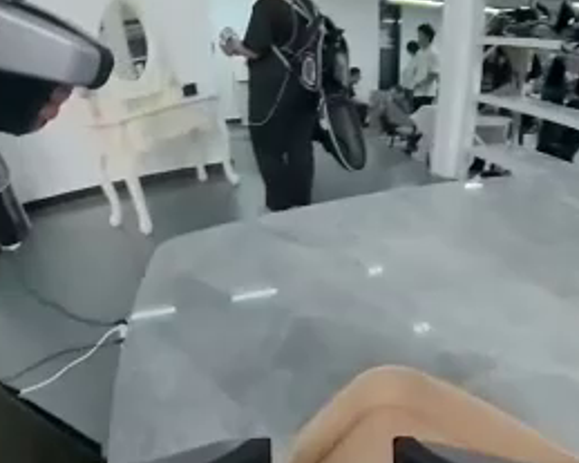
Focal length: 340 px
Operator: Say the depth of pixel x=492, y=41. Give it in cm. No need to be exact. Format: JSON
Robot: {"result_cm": 201}
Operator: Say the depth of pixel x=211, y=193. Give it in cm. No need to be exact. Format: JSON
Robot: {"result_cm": 301}
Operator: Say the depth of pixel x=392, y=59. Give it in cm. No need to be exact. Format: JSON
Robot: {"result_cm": 528}
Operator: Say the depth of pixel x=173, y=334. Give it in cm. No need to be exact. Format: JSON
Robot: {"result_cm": 34}
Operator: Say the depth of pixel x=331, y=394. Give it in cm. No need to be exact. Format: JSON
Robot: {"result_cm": 25}
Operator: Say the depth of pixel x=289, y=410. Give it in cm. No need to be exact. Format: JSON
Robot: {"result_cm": 24}
